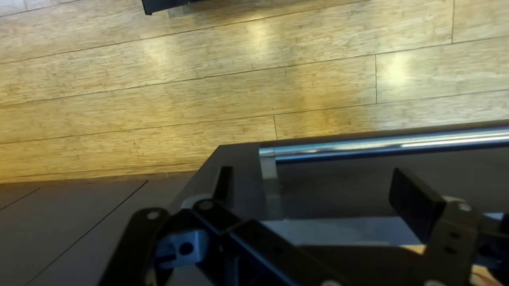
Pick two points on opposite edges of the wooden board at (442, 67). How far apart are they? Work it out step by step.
Real span ≈ 12.8 cm
Edge pixels: (440, 46), (446, 95)
Apparent span = √((446 - 440)² + (95 - 46)²) = 49 px
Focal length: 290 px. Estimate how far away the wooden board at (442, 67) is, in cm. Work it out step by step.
Distance = focal length × real span / apparent span = 290 × 12.8 / 49 = 75.8 cm
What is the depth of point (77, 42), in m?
0.970
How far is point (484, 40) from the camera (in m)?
0.716
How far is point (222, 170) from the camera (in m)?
0.145
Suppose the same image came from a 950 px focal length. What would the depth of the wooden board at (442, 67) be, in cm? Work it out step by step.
Distance = focal length × real span / apparent span = 950 × 12.8 / 49 = 248.2 cm
